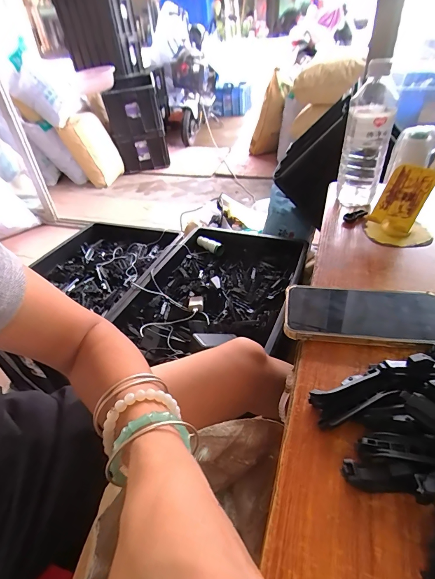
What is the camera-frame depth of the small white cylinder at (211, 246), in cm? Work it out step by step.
Edges: (196, 240), (223, 250)
Physical span parallel to the image plane ≈ 10.0 cm
Span in pixels = √((223 - 196)² + (250 - 240)²) = 29 px
Focal length ≈ 320 px
Depth = focal length · physical span / span in pixels = 320 · 10.0 / 29 = 110.3 cm
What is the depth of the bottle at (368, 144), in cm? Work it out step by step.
Edges: (381, 59), (355, 209)
Physical span parallel to the image plane ≈ 25.1 cm
Span in pixels = √((381 - 355)² + (209 - 59)²) = 152 px
Depth = focal length · physical span / span in pixels = 320 · 25.1 / 152 = 52.8 cm
